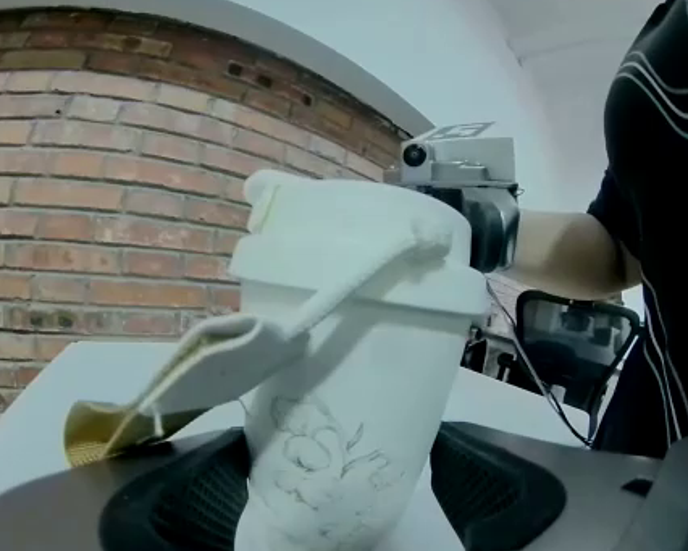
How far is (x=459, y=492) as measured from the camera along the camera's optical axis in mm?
56

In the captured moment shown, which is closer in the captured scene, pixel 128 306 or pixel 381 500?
pixel 381 500

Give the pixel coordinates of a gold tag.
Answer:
(107, 430)

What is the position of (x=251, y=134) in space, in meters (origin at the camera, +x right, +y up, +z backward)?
(-0.203, 0.319, -0.496)

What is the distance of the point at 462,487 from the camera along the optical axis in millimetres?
55

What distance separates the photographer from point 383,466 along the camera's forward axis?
0.188 feet

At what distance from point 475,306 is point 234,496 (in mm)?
95

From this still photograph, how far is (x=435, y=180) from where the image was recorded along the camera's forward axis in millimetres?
160

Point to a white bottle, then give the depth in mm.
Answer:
(339, 456), 55 mm

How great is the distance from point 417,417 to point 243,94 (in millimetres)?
661

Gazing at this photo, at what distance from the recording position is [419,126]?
69.0 cm

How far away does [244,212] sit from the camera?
1.649 feet

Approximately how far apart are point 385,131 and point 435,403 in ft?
2.770

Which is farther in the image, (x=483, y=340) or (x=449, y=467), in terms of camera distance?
(x=483, y=340)

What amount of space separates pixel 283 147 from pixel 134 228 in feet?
1.196

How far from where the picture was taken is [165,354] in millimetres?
354

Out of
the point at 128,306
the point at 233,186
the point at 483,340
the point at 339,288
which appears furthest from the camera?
the point at 483,340

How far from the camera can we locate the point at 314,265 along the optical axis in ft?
0.168

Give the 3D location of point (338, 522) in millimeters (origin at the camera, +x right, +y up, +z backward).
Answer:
(-1, -80, -56)
